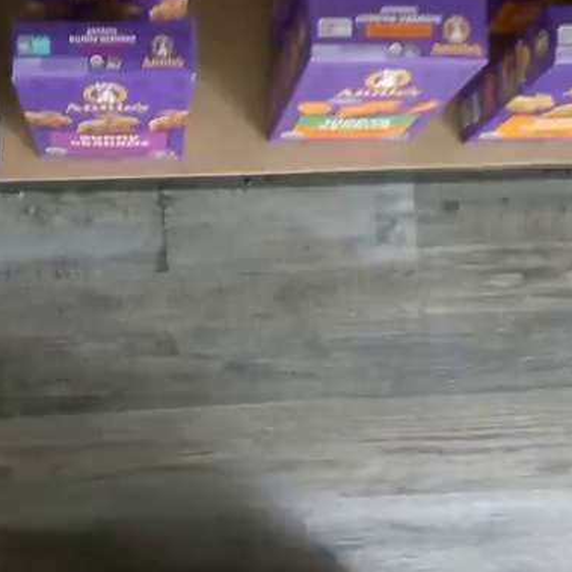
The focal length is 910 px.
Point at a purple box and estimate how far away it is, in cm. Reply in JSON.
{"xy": [104, 89], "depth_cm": 71.1}
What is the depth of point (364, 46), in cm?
69.3
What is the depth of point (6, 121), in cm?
88.3
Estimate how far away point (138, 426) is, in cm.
92.7
